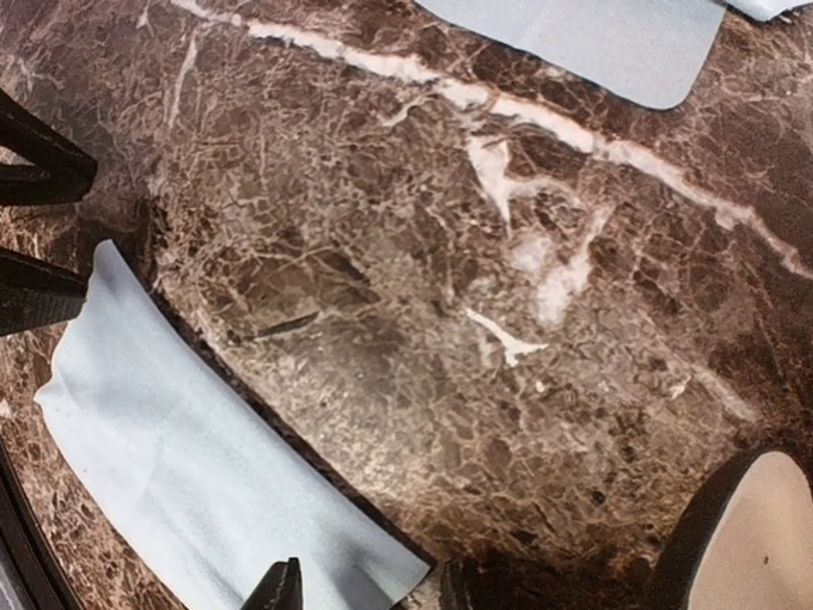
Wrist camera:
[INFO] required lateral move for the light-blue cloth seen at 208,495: left
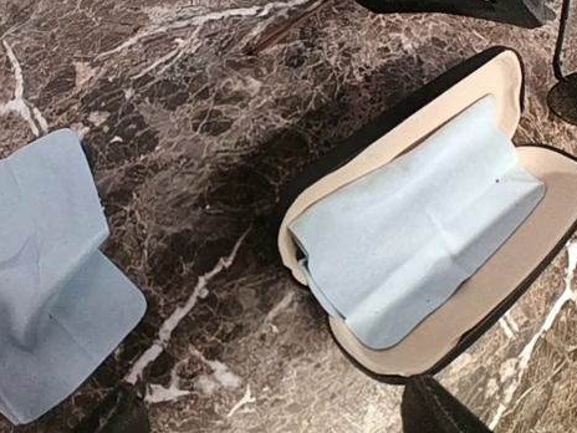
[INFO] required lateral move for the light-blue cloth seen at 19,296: left
